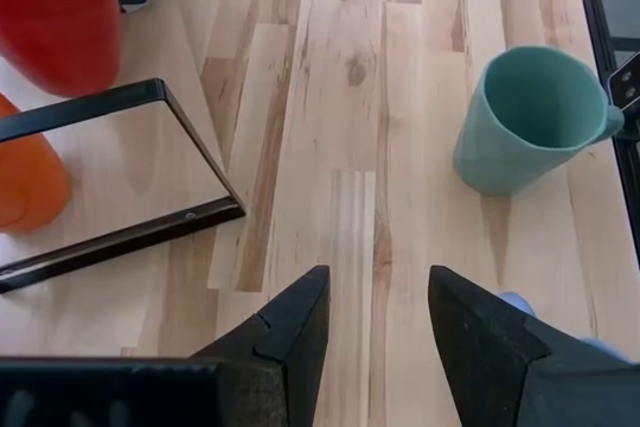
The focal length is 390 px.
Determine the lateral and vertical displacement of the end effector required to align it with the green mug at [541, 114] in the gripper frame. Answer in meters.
It's 0.149 m right and 0.027 m up.

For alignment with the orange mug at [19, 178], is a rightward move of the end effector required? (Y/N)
N.

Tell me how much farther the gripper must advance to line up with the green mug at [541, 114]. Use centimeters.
Still 23.3 cm.

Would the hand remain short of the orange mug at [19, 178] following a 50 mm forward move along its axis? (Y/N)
Y.

